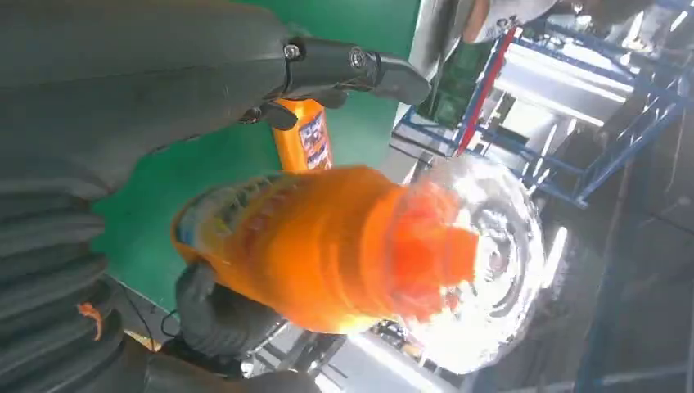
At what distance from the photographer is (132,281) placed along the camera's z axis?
411mm

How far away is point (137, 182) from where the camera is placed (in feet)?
1.16

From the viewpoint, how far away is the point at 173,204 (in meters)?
0.42

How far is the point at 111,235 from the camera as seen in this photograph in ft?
1.15
